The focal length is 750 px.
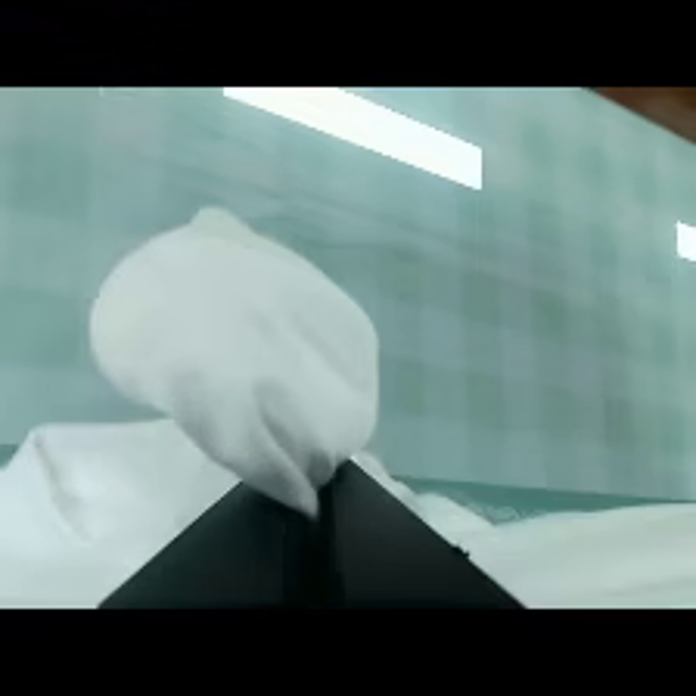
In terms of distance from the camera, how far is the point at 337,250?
495mm

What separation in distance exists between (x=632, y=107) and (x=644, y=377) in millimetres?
295

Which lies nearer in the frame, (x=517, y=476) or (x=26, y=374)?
(x=26, y=374)

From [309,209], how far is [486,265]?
16.0cm

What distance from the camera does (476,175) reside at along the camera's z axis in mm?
590

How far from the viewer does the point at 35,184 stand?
0.395 metres

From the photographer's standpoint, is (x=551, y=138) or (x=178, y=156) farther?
(x=551, y=138)

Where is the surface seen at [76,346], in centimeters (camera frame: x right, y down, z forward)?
(-12.7, -0.7, 38.3)

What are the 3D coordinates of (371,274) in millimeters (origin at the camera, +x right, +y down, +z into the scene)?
(32, -58, 506)

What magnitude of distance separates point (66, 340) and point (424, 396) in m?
0.238

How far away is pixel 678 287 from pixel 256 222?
0.458m

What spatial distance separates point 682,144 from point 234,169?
0.550 metres

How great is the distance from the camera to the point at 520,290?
1.930ft

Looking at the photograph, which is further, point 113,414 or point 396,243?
point 396,243

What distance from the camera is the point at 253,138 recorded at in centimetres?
48.1

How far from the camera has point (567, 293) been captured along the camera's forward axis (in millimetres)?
620

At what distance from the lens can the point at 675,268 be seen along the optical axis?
0.720 m

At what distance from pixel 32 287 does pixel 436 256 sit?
0.939 feet

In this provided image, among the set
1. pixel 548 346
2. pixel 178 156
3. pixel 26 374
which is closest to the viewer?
pixel 26 374

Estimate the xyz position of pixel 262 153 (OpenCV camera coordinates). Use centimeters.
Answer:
(-4.0, -13.4, 48.2)

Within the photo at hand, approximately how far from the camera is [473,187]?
58.5 cm

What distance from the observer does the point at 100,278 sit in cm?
39.9

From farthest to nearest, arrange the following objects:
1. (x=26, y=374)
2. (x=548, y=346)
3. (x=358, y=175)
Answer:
(x=548, y=346) → (x=358, y=175) → (x=26, y=374)
